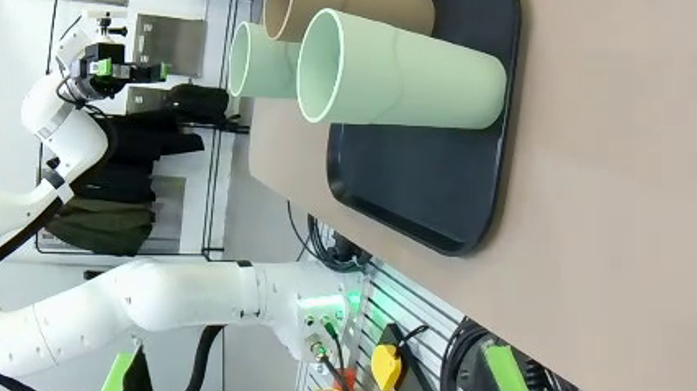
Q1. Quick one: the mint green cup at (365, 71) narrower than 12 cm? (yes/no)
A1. yes

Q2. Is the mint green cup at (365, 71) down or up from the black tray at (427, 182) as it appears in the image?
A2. up

